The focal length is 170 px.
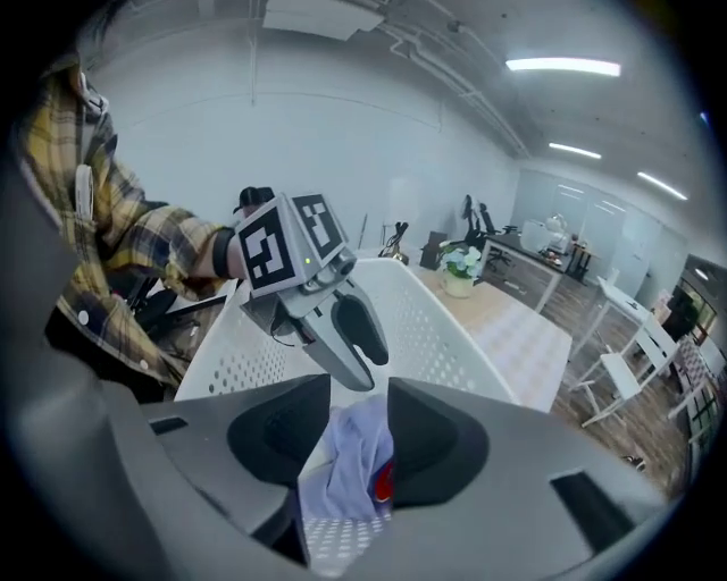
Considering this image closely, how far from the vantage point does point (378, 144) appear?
1.68 meters

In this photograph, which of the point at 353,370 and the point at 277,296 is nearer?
the point at 277,296

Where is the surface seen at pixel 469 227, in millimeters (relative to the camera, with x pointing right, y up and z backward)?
(1759, 1021, -2450)

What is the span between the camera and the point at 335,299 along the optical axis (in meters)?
0.17

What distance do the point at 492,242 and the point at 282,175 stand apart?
7.013 ft

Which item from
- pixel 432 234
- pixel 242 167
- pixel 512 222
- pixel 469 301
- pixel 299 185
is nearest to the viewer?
pixel 469 301

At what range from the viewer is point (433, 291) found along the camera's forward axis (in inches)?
23.49

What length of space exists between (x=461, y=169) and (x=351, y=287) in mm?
3618

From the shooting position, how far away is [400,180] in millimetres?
580

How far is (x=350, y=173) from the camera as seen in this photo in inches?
67.62

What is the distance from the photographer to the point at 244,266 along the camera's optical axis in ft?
0.40

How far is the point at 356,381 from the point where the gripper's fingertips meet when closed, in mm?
50

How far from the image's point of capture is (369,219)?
213.0 cm

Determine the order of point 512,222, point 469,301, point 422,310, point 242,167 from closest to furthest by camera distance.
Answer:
point 422,310 → point 469,301 → point 242,167 → point 512,222

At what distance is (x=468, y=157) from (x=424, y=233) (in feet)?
5.86

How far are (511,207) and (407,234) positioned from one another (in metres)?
4.65

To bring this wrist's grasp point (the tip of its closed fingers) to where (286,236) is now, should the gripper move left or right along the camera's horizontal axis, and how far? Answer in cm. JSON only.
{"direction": "left", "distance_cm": 4.3}

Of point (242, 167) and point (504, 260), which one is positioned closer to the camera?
point (242, 167)

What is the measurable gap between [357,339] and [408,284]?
0.12m

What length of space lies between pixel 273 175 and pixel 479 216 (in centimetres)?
310.0

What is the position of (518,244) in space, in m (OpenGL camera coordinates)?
(1.526, 0.442, -1.301)

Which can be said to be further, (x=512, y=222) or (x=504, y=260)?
(x=512, y=222)

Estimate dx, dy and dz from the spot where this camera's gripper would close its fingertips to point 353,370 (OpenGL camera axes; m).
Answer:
(-0.001, -0.019, -0.038)

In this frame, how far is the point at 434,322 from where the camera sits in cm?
19.9

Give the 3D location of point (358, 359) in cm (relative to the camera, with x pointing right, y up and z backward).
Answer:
(-0.4, -6.5, -15.4)

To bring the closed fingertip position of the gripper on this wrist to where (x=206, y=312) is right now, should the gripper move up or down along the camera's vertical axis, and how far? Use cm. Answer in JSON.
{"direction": "down", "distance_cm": 21.0}

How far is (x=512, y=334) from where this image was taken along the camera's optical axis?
0.40 m
